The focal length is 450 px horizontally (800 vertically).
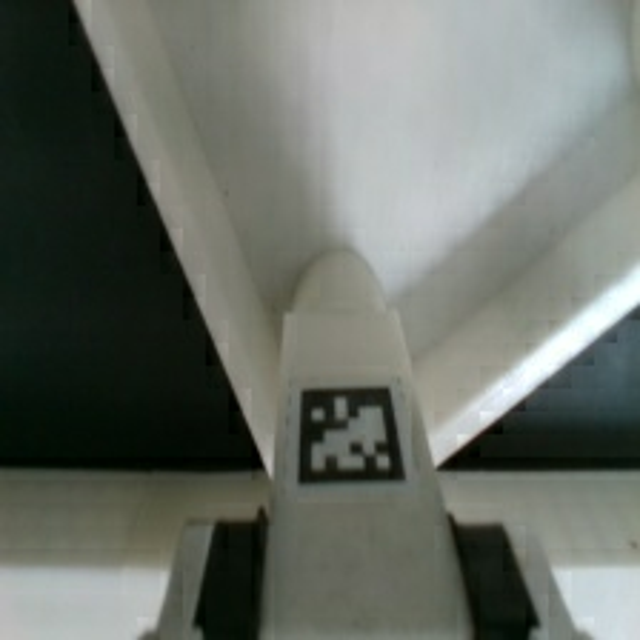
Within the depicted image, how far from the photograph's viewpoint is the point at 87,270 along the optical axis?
5.86 inches

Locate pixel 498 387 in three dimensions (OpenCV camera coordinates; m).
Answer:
(0.049, 0.011, 0.128)

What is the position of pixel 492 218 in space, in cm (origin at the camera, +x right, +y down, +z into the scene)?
(5.4, -1.7, 14.5)

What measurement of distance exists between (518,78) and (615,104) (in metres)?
0.03

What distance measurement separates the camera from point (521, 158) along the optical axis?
0.14m

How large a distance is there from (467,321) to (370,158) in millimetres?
46

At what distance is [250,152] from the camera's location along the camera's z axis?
0.455ft

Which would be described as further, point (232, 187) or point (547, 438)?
point (547, 438)

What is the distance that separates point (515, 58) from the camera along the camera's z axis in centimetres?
13.4

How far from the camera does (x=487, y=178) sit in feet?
0.47

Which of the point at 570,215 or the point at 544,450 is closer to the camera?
the point at 570,215

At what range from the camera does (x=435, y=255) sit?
0.15 meters

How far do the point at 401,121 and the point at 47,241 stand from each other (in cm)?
11.5

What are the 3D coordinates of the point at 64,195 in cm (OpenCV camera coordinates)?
(-8.2, -2.1, 14.3)

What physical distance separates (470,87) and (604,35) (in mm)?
40

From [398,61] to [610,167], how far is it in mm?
70

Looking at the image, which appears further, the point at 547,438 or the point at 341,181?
the point at 547,438

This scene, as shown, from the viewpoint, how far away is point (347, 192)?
5.60 inches

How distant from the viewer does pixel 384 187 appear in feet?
0.47

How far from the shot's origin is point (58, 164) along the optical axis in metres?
0.14
